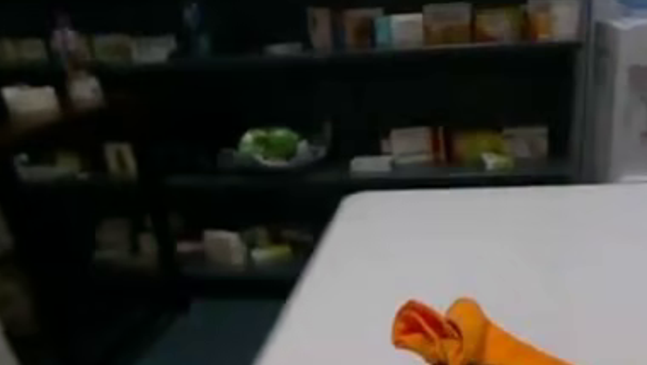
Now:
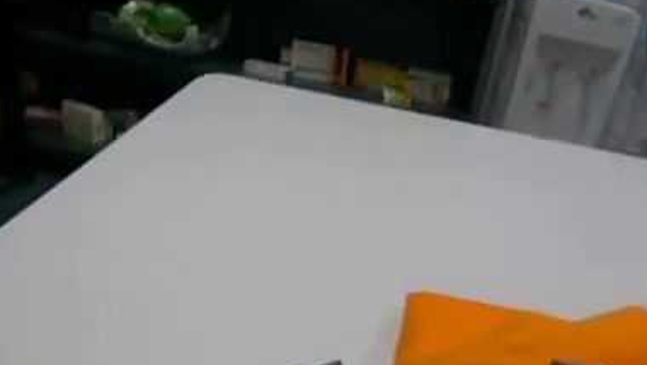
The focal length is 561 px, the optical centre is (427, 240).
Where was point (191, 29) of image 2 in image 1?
[301, 144]
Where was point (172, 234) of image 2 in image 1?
[378, 361]
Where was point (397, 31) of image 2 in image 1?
[484, 98]
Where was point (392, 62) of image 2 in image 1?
[486, 127]
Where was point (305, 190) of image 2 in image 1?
[476, 290]
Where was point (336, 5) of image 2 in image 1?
[423, 90]
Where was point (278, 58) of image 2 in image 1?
[380, 150]
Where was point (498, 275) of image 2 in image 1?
out of view
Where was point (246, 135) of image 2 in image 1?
[404, 247]
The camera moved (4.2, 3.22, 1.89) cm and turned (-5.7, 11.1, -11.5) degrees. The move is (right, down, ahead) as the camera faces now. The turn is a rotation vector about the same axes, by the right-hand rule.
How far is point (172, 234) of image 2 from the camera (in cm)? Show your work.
Match in image 1: (378, 361)
Lens distortion: small
Without the rotation = (378, 361) rotated by (5.7, -11.1, 11.5) degrees = (249, 284)
Shift in x = 249 − 172 = 77 px
Pixels from centre = 249 − 427 = -178 px
Depth = (focal length × move right − pixels from centre × move ahead) / shift = (561 × 4.2 − (-178) × 1.89) / 77 = (2356.2 − (-336.42)) / 77 = 2692.62 / 77 = 35.0 cm
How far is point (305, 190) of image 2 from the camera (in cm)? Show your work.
Match in image 1: (476, 290)
Lens distortion: small
Without the rotation = (476, 290) rotated by (5.7, -11.1, 11.5) degrees = (362, 232)
Shift in x = 362 − 305 = 57 px
Pixels from centre = 362 − 427 = -65 px
Depth = (focal length × move right − pixels from centre × move ahead) / shift = (561 × 4.2 − (-65) × 1.89) / 57 = (2356.2 − (-122.85)) / 57 = 2479.05 / 57 = 43.5 cm
